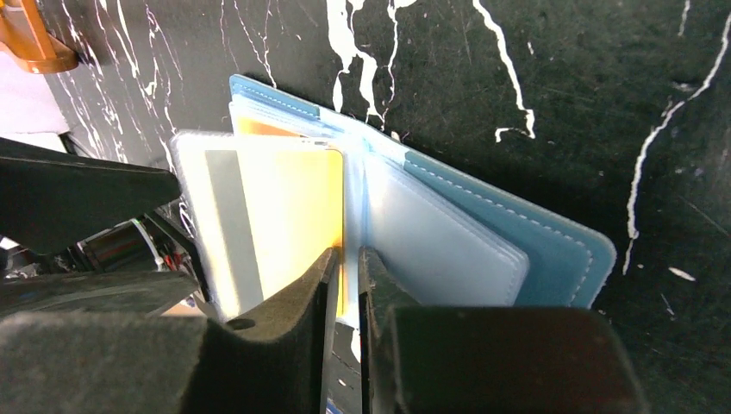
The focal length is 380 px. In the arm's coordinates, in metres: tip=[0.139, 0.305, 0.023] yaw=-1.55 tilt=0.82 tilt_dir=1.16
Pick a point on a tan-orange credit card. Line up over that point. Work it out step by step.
Tan-orange credit card: pixel (284, 203)
Going straight down, the gripper lands at: (348, 253)
Offset right in the image ~ -0.021 m
Offset up in the image ~ 0.020 m
Image right, in the arm's axes = (cos(yaw), sin(yaw)) = (cos(-1.55), sin(-1.55)) = (0.021, -1.000)
Image up, in the arm's axes = (-sin(yaw), cos(yaw)) = (1.000, 0.021)
Move = offset right * image right + offset up * image up = -0.021 * (0.021, -1.000) + 0.020 * (1.000, 0.021) = (0.020, 0.021) m
Goal = tip + move = (0.139, 0.305) + (0.020, 0.021) = (0.159, 0.326) m
Length of the move = sqrt(0.020**2 + 0.021**2) = 0.029 m
Already lined up (within 0.02 m)? 0.029 >= 0.02, so no
